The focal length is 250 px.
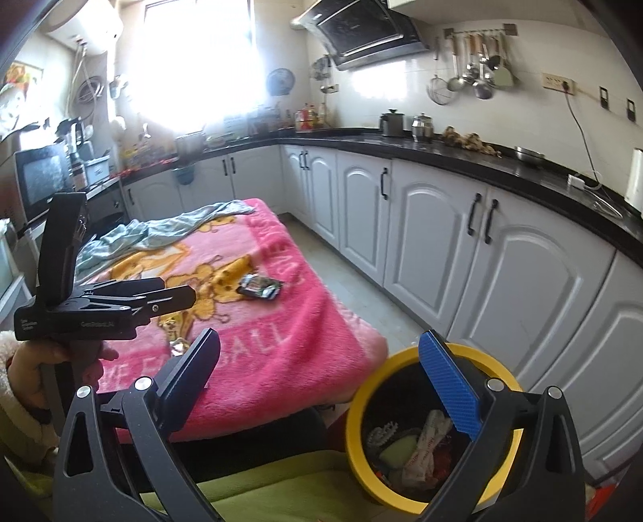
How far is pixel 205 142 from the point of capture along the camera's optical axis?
5.770 feet

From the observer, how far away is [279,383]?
0.264 metres

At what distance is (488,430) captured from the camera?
45mm

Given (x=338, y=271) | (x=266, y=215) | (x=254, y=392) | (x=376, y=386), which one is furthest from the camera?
(x=338, y=271)

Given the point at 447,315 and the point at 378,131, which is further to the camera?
the point at 378,131

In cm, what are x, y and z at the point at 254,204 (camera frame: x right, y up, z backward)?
(-22.9, 20.7, -82.9)

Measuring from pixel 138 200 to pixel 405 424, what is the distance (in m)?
1.994

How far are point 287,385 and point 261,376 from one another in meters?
0.037

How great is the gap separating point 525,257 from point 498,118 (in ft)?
2.563

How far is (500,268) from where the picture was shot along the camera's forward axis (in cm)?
55.0

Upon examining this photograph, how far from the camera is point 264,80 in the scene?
1857 mm

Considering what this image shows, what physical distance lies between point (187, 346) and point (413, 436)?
1.435ft

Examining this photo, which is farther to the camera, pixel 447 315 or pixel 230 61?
pixel 230 61

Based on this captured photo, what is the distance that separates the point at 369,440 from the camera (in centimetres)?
34.6

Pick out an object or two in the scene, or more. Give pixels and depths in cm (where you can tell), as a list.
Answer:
- black countertop (461, 159): 54.9 cm
- microwave (40, 176)
- range hood (361, 31)
- bright window (193, 60)

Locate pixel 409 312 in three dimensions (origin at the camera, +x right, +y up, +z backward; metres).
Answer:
(0.419, -0.227, -1.082)

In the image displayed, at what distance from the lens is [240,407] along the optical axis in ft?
0.784

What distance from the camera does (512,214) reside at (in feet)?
1.542
